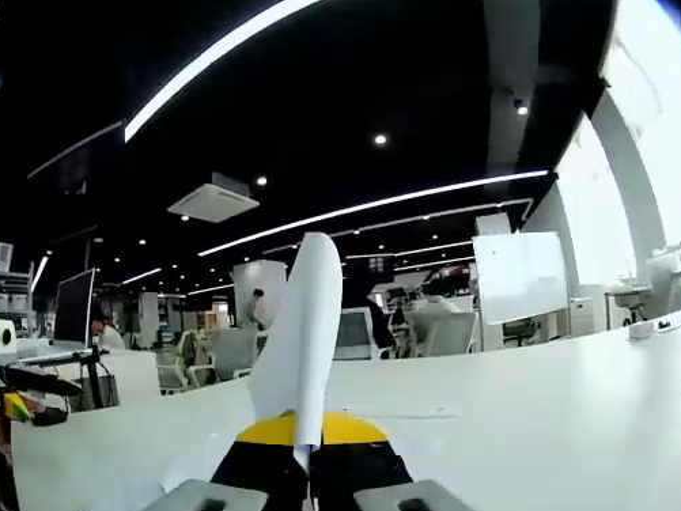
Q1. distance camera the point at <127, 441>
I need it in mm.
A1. It's roughly 320 millimetres from the lens.

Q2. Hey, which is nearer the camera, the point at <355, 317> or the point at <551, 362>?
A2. Closer: the point at <551, 362>

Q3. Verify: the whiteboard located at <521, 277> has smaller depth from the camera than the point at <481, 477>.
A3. no

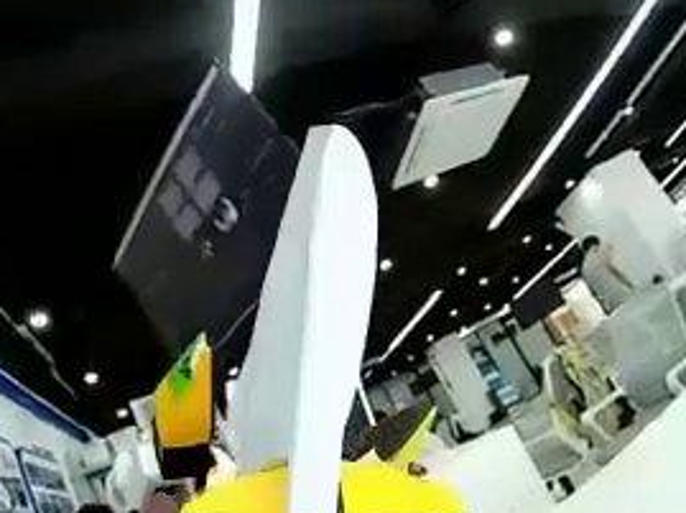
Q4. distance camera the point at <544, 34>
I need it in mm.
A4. It's roughly 3534 millimetres from the lens.

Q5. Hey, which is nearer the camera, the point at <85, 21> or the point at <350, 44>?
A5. Closer: the point at <85, 21>

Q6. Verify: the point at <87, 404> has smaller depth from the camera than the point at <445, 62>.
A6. no

